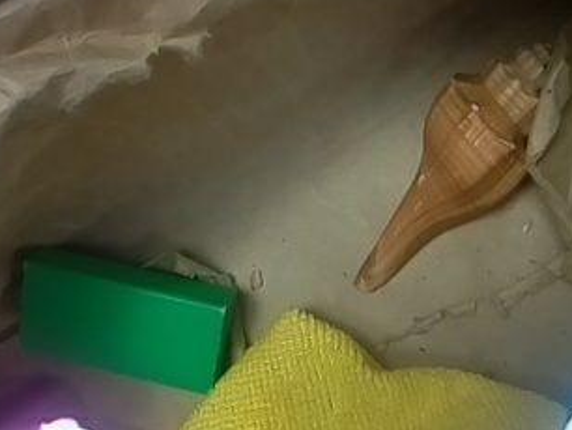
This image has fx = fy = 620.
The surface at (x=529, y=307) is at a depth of 18.4 cm.
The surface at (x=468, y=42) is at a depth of 18.0 cm.
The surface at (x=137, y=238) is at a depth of 19.4 cm.
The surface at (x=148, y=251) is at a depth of 19.5 cm.
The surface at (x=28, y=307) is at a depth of 18.7 cm.
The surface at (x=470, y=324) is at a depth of 18.7 cm.
